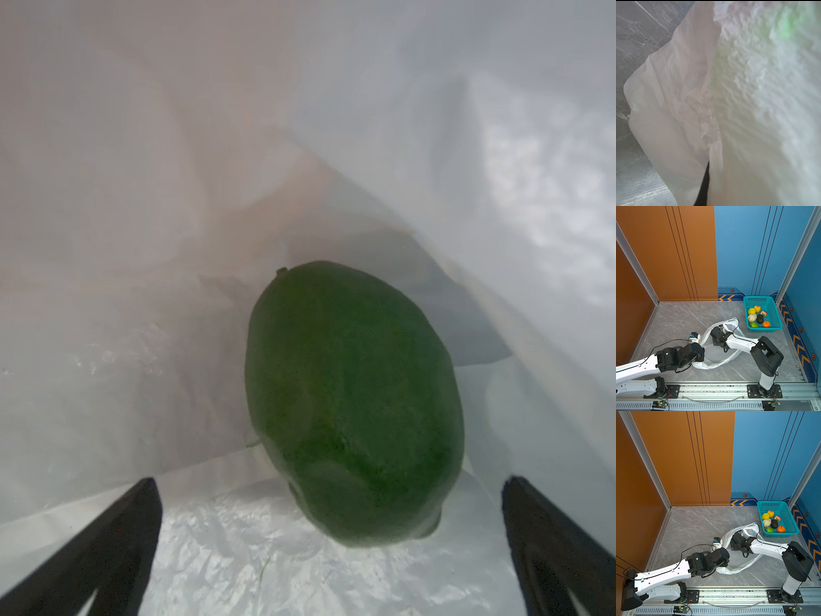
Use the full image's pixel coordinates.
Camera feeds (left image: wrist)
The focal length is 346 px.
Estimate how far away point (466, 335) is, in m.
0.156
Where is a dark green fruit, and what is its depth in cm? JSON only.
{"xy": [351, 406], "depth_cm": 9.8}
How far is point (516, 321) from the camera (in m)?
0.159
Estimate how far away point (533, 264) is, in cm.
16.4
